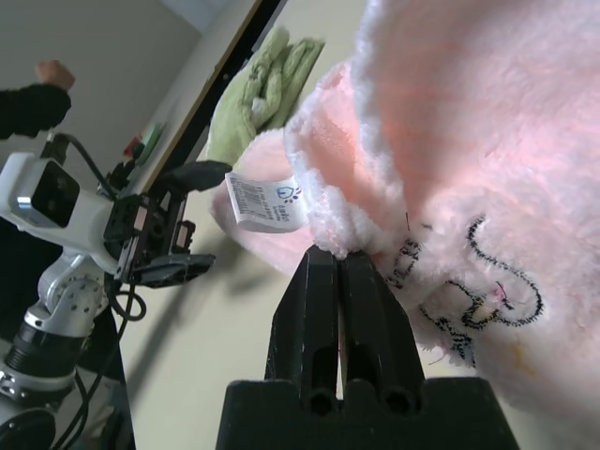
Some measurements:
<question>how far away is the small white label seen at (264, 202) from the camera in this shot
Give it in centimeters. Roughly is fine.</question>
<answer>It's roughly 17cm from the lens.</answer>
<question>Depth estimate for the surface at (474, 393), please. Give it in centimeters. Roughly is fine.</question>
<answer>6cm, roughly.</answer>
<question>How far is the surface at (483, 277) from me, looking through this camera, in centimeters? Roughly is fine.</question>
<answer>Looks like 11cm.</answer>
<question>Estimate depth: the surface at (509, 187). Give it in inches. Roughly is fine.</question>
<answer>Depth: 4in.</answer>
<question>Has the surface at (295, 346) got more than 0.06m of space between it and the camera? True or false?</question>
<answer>True.</answer>
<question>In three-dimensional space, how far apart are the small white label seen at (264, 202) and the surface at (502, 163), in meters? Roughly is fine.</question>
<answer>It's about 0.10m.</answer>
